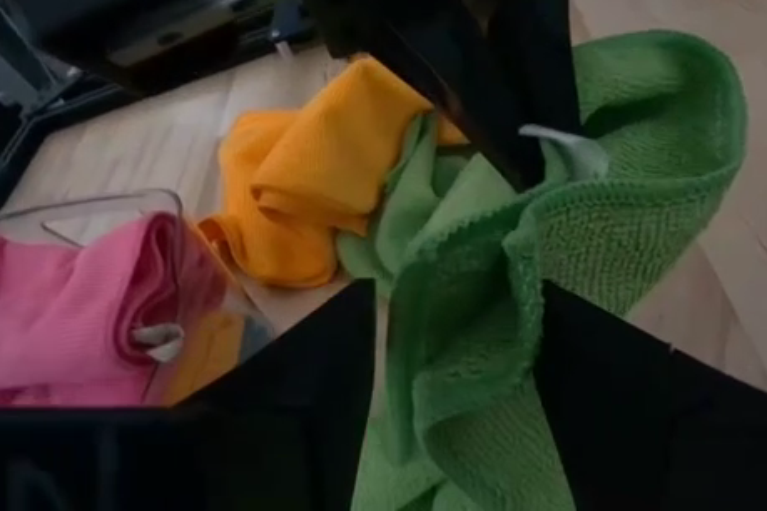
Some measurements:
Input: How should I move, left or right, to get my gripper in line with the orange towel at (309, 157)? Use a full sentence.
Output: To reach the orange towel at (309, 157), the hand has to go left.
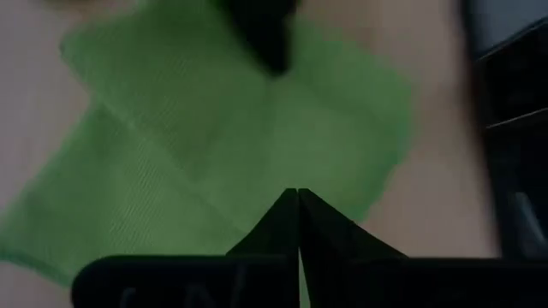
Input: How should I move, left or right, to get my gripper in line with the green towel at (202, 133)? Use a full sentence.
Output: To reach the green towel at (202, 133), the hand has to go left.
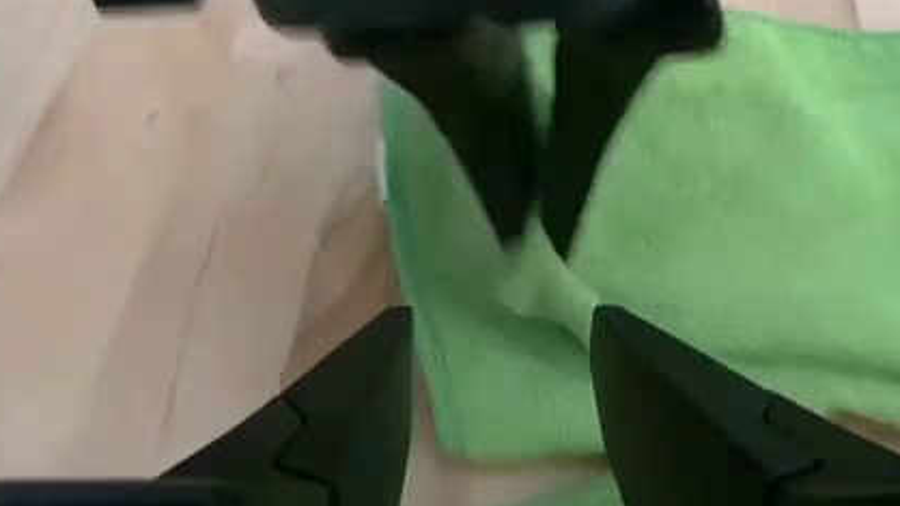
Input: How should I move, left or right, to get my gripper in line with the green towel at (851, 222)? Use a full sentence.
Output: To reach the green towel at (851, 222), the hand has to go right.
